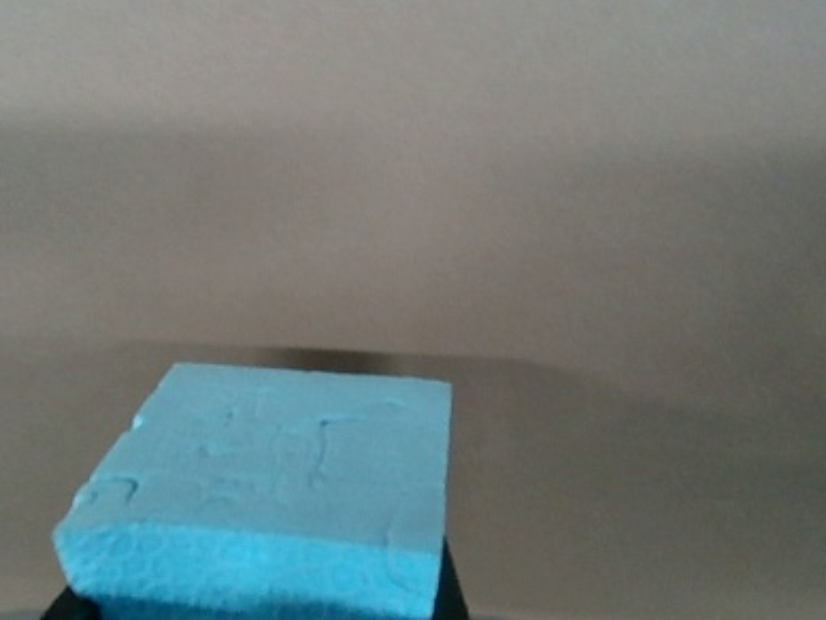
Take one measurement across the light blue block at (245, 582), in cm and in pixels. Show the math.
Physical size ≈ 5.3 cm
Edge pixels: (66, 573), (434, 592)
Apparent size = √((434 − 66)² + (592 − 573)²) = 368 px
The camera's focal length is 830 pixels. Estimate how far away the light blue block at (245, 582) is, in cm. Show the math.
Depth = focal length × physical size / apparent size = 830 × 5.3 / 368 = 12.0 cm
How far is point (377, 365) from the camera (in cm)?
20.2
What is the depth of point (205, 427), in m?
0.140
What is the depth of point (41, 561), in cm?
23.0
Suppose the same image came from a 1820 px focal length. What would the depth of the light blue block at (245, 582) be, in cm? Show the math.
Depth = focal length × physical size / apparent size = 1820 × 5.3 / 368 = 26.2 cm
